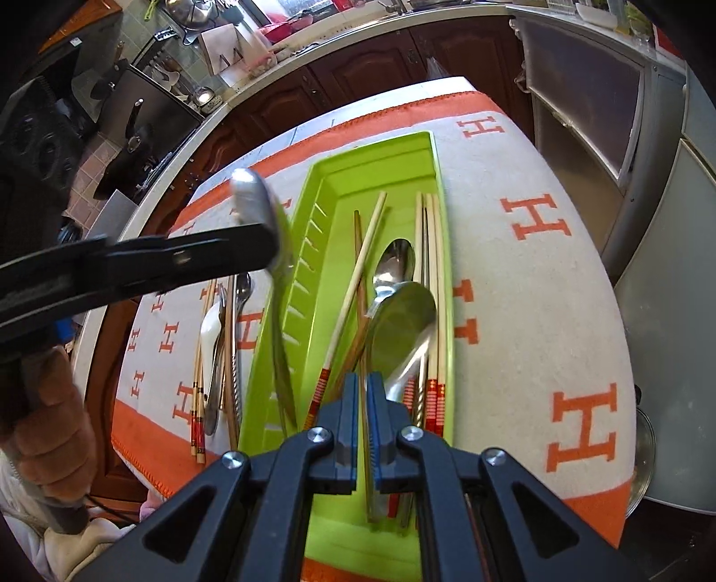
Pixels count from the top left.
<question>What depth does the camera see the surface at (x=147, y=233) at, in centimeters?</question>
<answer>51.5 cm from the camera.</answer>
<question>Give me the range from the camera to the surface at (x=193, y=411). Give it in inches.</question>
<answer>The camera is 8.9 in from the surface at (x=193, y=411).</answer>
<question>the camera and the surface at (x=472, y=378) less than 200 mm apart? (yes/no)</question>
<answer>Yes.</answer>
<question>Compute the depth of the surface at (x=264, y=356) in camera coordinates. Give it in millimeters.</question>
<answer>Somewhere near 165 mm.</answer>
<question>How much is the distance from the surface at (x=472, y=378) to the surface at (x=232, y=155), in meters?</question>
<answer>Straight line: 1.028 m.</answer>
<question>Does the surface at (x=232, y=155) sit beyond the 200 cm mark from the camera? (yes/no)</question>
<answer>No.</answer>
